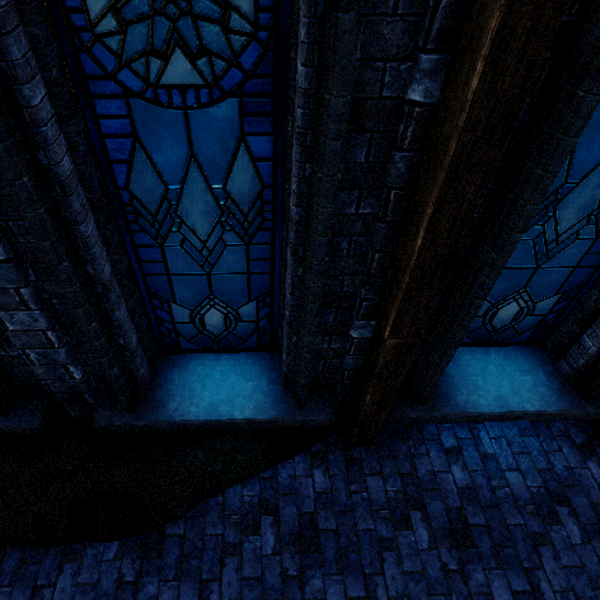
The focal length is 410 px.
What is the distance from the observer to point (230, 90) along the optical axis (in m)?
2.64

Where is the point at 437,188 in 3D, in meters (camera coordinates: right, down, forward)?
(0.72, -0.58, 2.32)

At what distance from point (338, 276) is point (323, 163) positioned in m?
1.10

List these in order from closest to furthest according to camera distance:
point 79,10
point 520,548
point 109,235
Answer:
point 79,10
point 109,235
point 520,548

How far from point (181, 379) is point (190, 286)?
43.6 inches

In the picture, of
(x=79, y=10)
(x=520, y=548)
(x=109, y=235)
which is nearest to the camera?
(x=79, y=10)

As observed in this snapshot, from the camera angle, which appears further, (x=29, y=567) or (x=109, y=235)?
(x=29, y=567)

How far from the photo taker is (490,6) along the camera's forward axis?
1.86 m

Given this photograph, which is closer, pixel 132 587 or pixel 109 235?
pixel 109 235

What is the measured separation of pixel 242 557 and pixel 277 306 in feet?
7.90

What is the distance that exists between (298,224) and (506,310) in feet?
8.78

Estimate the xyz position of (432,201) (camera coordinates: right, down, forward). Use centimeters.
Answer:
(72, -53, 237)

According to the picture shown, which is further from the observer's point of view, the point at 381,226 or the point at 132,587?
the point at 132,587

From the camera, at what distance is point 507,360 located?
4660 mm

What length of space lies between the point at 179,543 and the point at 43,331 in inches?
92.2

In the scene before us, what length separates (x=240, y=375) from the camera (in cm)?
427

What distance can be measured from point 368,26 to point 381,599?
422 centimetres

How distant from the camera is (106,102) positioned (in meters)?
2.59

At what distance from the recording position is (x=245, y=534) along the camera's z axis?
373 cm

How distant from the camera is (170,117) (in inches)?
106

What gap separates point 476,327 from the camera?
4.49 meters

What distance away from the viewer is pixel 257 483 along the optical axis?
4099mm

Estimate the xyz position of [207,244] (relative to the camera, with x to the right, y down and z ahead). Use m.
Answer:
(-0.79, -0.45, 3.41)
